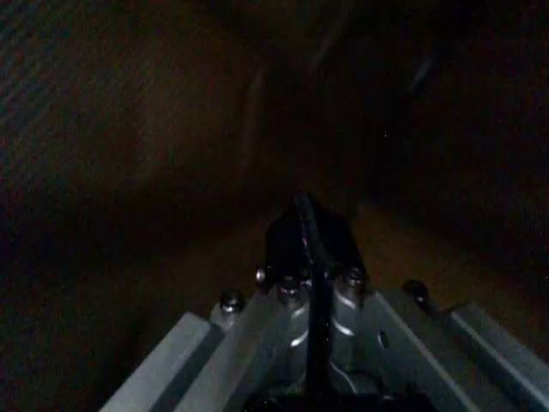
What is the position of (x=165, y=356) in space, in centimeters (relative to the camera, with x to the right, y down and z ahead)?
(-2.6, 2.7, 6.8)

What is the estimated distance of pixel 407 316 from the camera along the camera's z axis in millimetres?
70

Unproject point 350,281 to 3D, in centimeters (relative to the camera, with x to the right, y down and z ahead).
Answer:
(2.4, 1.7, 8.7)

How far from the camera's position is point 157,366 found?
6.5 cm

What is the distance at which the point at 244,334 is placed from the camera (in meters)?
0.070

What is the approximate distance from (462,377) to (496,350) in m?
0.015

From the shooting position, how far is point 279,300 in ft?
0.263

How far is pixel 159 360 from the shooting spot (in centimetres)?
6.7

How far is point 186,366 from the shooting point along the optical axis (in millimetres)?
66

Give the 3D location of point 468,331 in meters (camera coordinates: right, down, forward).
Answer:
(0.050, 0.024, 0.070)

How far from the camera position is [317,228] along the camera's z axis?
0.117 m

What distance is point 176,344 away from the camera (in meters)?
0.070

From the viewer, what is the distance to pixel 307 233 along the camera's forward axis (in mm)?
115
